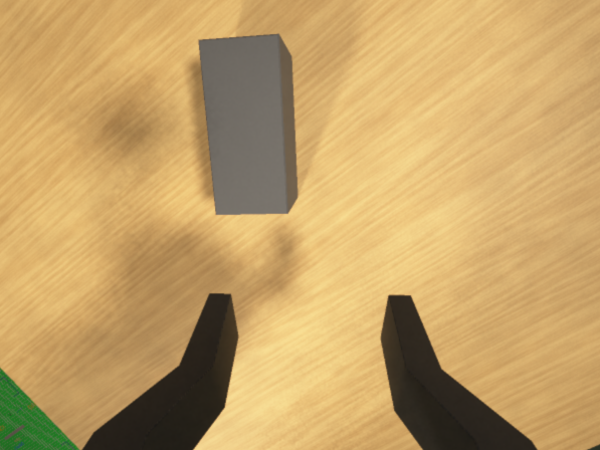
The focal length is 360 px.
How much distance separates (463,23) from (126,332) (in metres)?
0.264

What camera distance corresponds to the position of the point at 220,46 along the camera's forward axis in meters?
0.143

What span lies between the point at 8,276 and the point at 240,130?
0.650 ft

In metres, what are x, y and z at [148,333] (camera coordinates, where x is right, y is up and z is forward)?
(-0.099, -0.071, 0.232)

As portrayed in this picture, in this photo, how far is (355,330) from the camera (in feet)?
0.711

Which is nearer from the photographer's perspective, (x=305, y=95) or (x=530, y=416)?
(x=305, y=95)

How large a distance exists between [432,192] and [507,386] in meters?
0.129

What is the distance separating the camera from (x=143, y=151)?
202mm

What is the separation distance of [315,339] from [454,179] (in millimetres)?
124

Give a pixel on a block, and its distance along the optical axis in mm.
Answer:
(250, 124), 149 mm

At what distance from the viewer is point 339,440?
0.238 m

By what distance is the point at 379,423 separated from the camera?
9.11 inches

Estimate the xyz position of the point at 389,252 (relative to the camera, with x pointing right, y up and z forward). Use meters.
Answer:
(0.051, -0.016, 0.203)

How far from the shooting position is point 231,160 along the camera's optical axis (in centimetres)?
15.4

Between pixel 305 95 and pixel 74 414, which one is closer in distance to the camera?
pixel 305 95

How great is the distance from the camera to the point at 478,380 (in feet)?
0.711

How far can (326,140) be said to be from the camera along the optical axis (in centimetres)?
19.1
